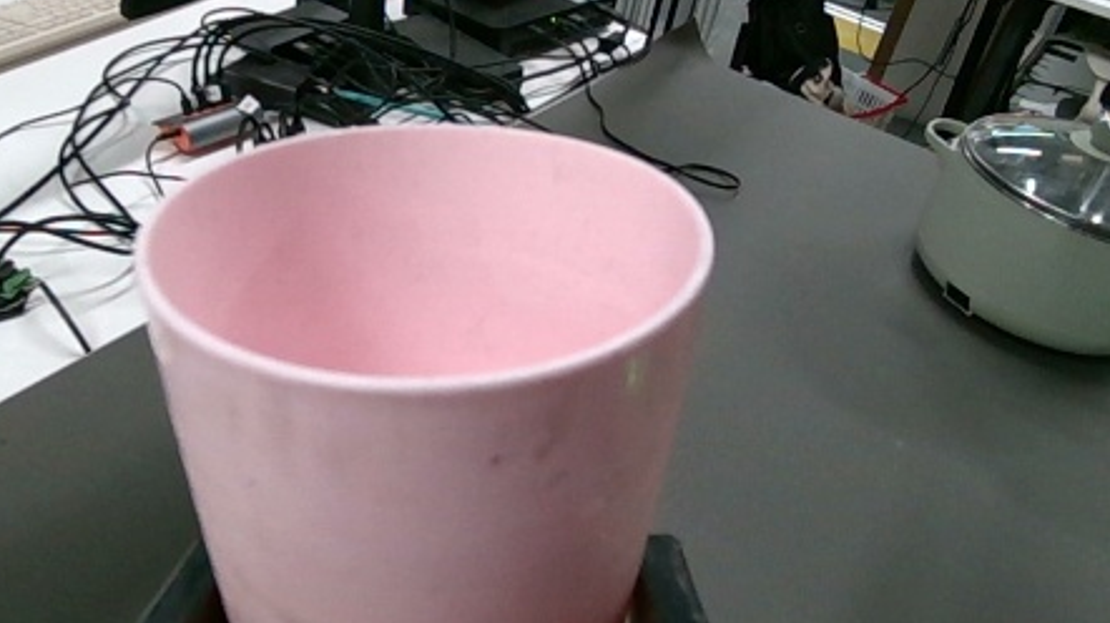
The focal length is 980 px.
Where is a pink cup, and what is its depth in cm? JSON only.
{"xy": [423, 327], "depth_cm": 16.5}
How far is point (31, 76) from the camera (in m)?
1.05
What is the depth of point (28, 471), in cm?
62.5
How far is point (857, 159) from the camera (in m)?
1.17
